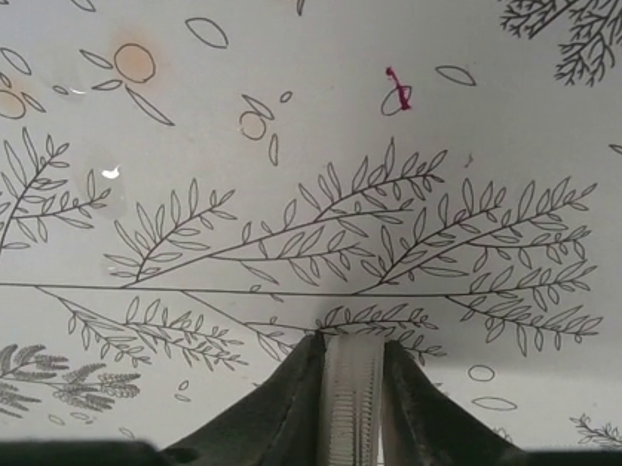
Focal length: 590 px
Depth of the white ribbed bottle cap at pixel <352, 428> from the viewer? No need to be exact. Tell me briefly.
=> Close to 130 mm.
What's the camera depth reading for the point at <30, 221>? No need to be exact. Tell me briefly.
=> Looks like 152 mm.
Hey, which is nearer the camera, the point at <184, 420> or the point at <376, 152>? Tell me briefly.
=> I'd say the point at <376, 152>.
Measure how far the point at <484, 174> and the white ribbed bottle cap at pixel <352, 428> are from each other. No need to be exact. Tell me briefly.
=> Around 63 mm, point to point.
